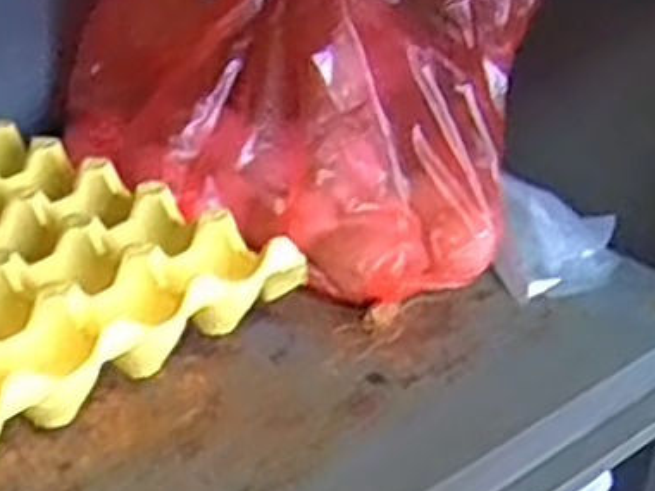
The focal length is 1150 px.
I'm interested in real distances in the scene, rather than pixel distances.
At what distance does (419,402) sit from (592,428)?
0.115 meters

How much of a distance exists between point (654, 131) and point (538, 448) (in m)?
0.253

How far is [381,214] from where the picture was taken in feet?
2.114

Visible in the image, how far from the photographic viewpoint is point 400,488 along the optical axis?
53.6 centimetres

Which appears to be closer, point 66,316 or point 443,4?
point 66,316

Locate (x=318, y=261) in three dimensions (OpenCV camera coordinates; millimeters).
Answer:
(-5, 9, 638)

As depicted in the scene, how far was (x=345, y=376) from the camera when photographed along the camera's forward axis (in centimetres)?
59.1

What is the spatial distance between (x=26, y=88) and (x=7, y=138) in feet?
0.297

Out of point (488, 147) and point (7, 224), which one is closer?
point (7, 224)

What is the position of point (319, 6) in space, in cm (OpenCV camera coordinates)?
(-0.5, -13.8, 65.9)

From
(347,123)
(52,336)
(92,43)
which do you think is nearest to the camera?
(52,336)

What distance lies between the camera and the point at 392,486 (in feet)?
1.754

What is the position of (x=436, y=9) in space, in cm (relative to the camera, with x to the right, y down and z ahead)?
(6.4, -13.9, 67.8)

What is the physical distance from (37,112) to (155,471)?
359 mm

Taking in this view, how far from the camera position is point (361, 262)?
0.630m

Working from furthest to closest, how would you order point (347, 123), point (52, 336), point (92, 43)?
1. point (92, 43)
2. point (347, 123)
3. point (52, 336)

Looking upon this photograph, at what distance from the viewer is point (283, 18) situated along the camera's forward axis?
26.37 inches

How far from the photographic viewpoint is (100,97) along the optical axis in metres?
0.740

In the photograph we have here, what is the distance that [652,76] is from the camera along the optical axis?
746 mm

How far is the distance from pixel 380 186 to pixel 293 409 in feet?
0.520

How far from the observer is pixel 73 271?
1.858ft

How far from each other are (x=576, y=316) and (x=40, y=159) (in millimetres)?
325

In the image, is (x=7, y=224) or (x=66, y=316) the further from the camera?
(x=7, y=224)
